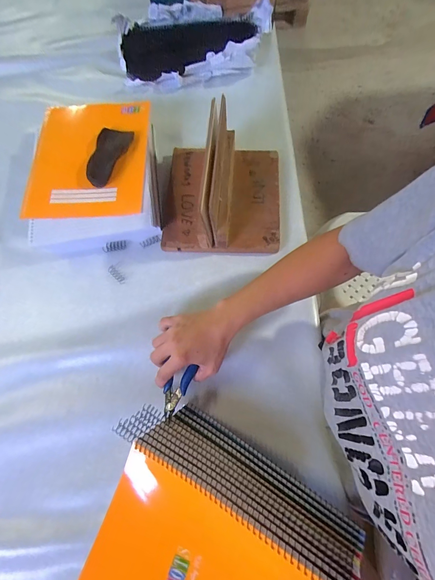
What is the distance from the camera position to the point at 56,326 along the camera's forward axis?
461 mm

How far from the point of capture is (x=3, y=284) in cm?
48.5

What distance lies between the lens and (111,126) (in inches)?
20.00

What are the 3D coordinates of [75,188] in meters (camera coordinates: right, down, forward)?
(-0.236, -0.168, 0.476)

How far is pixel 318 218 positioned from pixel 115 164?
1.096 meters

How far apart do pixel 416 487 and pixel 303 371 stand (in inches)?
9.21

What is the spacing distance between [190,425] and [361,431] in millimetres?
220

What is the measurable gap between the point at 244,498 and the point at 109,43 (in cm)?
89.5

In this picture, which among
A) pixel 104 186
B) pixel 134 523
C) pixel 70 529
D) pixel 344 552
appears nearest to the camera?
pixel 344 552

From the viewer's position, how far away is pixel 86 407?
0.420 metres

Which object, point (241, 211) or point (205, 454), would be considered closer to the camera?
point (205, 454)

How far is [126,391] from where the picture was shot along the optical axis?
424 mm

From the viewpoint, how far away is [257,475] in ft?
1.112

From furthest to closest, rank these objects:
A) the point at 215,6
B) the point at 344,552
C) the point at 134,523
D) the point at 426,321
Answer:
the point at 215,6 > the point at 134,523 > the point at 344,552 > the point at 426,321

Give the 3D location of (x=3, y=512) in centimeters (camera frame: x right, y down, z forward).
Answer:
(-28.2, 29.2, 37.6)

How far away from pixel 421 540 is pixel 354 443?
0.242ft

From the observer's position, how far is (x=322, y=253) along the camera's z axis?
34.6 centimetres

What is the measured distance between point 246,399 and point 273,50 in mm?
701

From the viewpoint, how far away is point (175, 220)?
0.493 meters

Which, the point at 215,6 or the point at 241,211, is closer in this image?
the point at 241,211

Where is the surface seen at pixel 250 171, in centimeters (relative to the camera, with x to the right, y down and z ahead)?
(6.0, -21.7, 52.0)

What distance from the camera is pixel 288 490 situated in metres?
0.330

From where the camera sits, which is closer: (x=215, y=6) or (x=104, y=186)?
(x=104, y=186)
